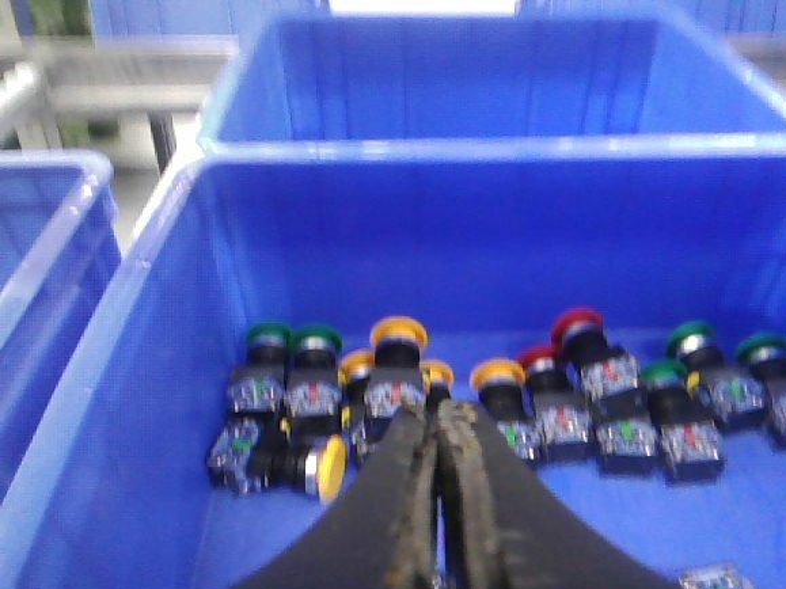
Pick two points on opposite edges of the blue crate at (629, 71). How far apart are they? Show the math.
True size ≈ 43.5 cm
Edge pixels: (219, 83), (757, 70)
Size in pixels = √((757 − 219)² + (83 − 70)²) = 538 px
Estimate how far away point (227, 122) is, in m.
0.485
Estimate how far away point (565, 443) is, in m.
0.419
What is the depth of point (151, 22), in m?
1.349
